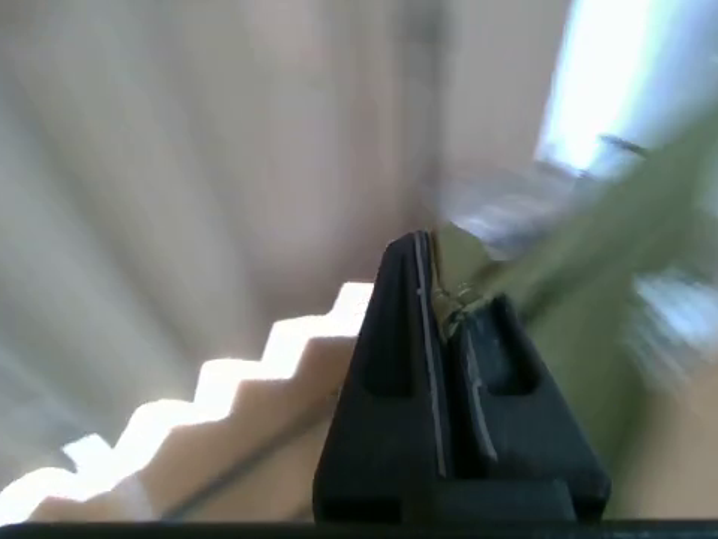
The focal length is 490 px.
The point at (480,116) sits deeper in the scene than the point at (322,99), by 23 centimeters.
The point at (56,397) has a depth from the camera of 89 centimeters.
Between the point at (235,397) and the point at (329,54), the one that comes first in depth is the point at (329,54).
The vector from the point at (144,234) to the point at (56,397) has a length of 35 centimeters.
